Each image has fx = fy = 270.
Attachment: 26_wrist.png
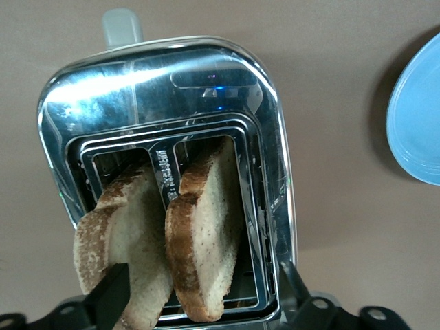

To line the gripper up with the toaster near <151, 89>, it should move 2.8 centimetres to the left and 10.6 centimetres up.
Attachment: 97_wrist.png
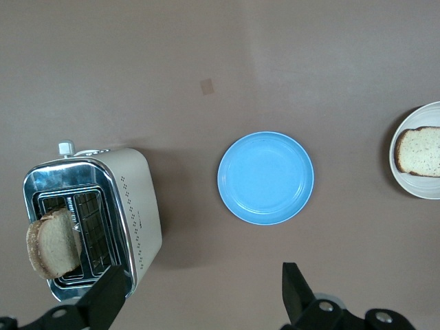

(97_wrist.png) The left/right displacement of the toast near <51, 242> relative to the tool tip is 24.6 centimetres to the left.
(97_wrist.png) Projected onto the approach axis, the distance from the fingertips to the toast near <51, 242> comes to 22.7 centimetres.
